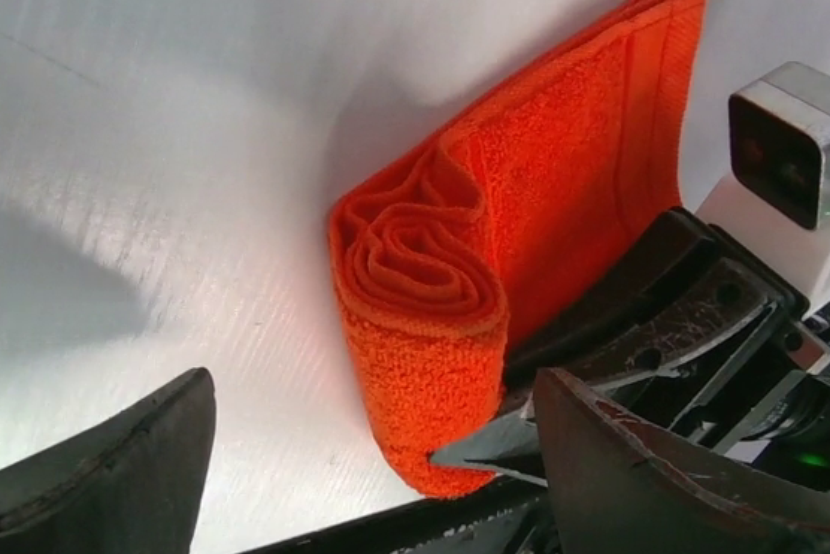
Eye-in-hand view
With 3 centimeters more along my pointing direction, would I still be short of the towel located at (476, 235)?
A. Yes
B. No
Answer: A
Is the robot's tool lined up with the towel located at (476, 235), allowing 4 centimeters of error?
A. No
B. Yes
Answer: B
